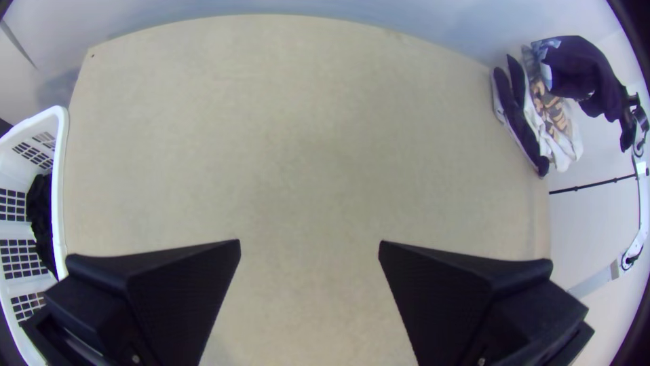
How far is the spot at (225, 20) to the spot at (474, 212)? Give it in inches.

21.5

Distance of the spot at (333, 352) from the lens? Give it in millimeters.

258

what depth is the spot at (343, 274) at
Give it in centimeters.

27.9

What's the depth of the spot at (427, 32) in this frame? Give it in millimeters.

511

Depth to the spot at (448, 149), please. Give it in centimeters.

36.8

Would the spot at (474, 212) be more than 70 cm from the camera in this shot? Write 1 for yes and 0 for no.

0

